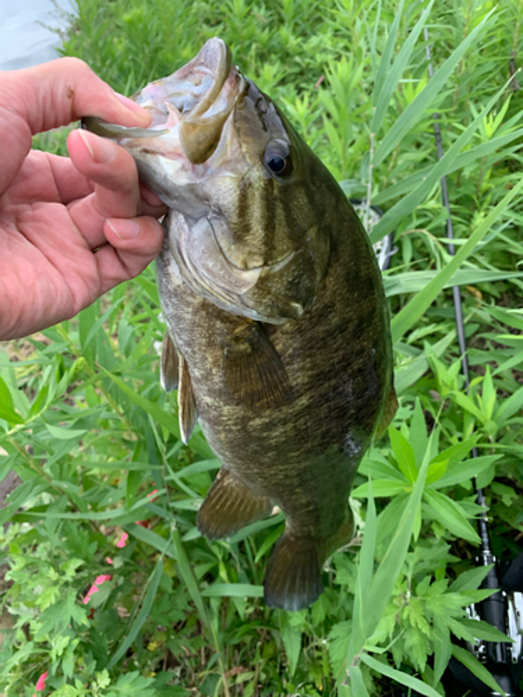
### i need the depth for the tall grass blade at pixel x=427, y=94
Looks like 64.0 centimeters.

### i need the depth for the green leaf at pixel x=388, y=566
Looks like 42.9 centimeters.

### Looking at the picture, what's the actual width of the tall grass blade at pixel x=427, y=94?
Around 1.6 centimeters across.

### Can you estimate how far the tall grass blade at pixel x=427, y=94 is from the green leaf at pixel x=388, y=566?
approx 50.0 centimeters

